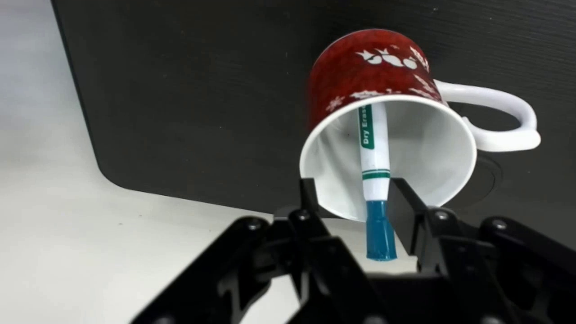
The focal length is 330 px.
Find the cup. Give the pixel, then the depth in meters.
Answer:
[416, 131], 0.228 meters

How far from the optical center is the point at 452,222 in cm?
12.1

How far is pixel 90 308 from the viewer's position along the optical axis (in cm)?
37.4

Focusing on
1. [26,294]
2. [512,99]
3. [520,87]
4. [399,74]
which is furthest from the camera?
[26,294]

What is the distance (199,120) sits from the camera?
0.285 metres

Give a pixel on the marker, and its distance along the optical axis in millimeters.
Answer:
[375, 180], 207 millimeters

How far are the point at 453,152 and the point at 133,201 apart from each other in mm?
397

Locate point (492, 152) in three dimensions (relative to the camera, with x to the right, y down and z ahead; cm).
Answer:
(17.8, -0.9, 29.3)

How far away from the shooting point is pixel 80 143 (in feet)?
1.578

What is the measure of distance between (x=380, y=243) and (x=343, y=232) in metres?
0.235

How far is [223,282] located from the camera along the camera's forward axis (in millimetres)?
91

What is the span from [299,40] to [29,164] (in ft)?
1.416

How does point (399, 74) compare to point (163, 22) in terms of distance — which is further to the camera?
point (163, 22)

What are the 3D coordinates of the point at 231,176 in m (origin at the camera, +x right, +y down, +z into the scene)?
(-0.059, 0.013, 0.327)

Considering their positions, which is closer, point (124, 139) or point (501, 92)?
point (501, 92)

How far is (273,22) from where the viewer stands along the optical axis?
0.228 m

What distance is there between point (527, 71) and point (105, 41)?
310 millimetres

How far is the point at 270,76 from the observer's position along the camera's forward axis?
0.837 ft

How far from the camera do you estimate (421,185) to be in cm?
21.4
